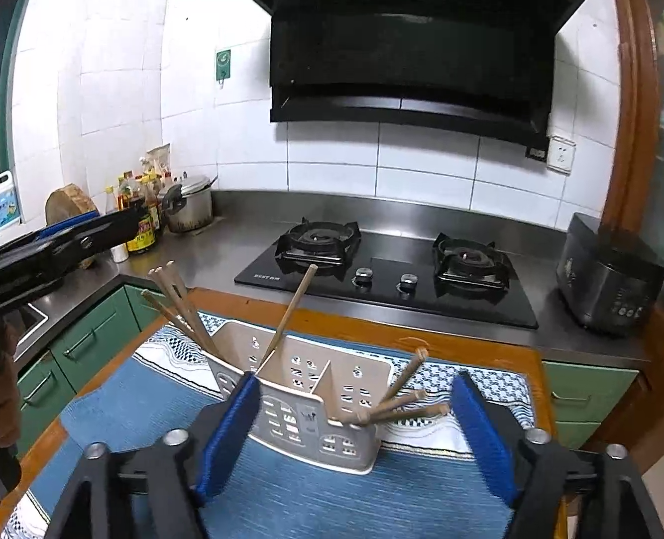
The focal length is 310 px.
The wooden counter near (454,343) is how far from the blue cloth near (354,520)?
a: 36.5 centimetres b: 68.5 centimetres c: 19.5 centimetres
a
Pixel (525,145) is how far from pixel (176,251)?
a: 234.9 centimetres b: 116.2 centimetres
b
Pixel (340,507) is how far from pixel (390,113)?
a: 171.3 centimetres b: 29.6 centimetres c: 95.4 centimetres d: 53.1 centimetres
c
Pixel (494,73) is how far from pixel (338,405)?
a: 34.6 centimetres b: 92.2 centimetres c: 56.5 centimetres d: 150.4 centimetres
b
